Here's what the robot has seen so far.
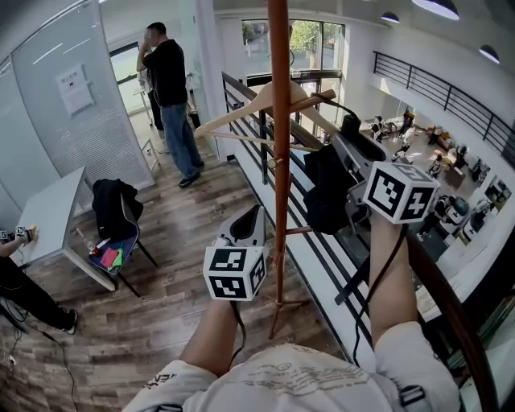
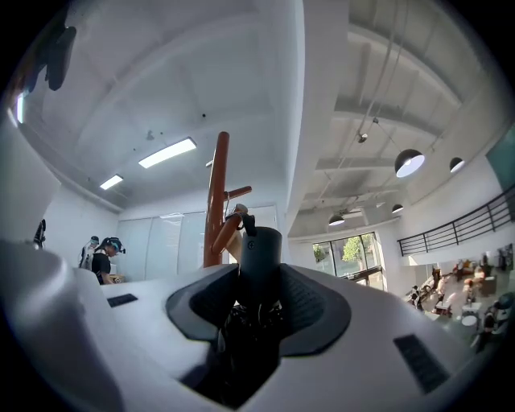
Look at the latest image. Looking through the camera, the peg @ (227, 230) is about 7 in away.
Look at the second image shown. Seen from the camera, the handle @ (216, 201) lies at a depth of 9 in.
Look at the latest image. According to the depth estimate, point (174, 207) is 107 in from the camera.
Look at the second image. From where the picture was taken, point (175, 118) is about 69 in away.
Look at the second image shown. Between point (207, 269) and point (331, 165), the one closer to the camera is point (207, 269).
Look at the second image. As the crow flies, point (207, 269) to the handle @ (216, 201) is 6 in.
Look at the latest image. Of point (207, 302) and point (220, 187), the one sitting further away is point (220, 187).
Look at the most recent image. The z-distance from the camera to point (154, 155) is 59 in.
